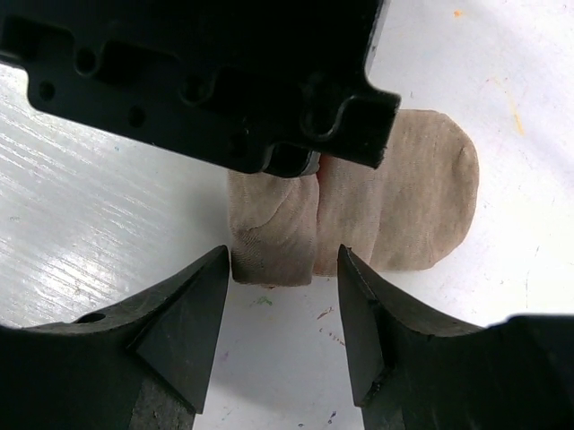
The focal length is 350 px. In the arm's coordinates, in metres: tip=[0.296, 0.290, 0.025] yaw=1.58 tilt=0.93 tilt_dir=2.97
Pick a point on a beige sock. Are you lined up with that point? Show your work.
Beige sock: at (404, 214)
Where the gripper would land if lowered vertically: (281, 256)
Offset right in the image ≈ 0.062 m
Offset up in the image ≈ 0.018 m
Image right, in the arm's axes = (cos(yaw), sin(yaw)) = (cos(1.58), sin(1.58)) = (-0.009, 1.000)
Image up, in the arm's axes = (-sin(yaw), cos(yaw)) = (-1.000, -0.009)
Move = offset right · image right + offset up · image up = 0.062 · (-0.009, 1.000) + 0.018 · (-1.000, -0.009) = (-0.019, 0.062) m
Goal = tip + move = (0.296, 0.290) + (-0.019, 0.062) = (0.277, 0.352) m
Length of the move = √((-0.019)² + 0.062²) = 0.065 m
Lined up (within 0.02 m)? 0.065 ≥ 0.02, so no
